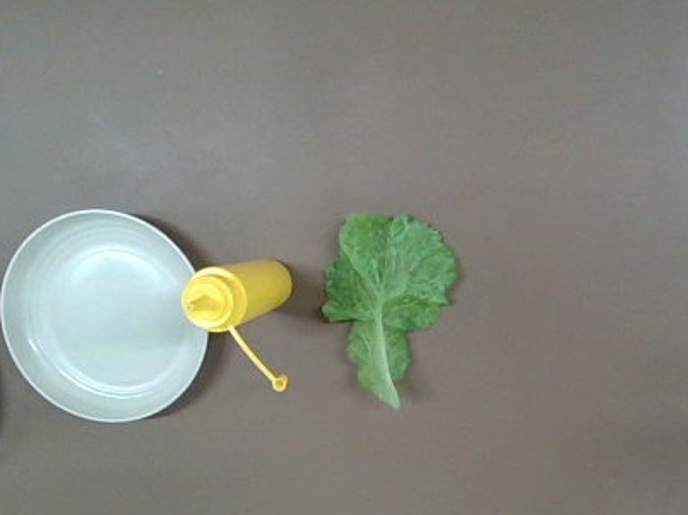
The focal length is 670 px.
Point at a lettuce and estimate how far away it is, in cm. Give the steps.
Pixel: (389, 295)
Endpoints: (349, 359), (417, 219)
Size in pixels = √((417 − 349)² + (359 − 219)²) = 156 px
Physical size ≈ 14.1 cm
Distance from the camera = focal length × physical size / size in pixels = 670 × 14.1 / 156 = 60.6 cm
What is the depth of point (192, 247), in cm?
61.6
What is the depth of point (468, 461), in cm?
63.0
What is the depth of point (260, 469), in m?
0.644
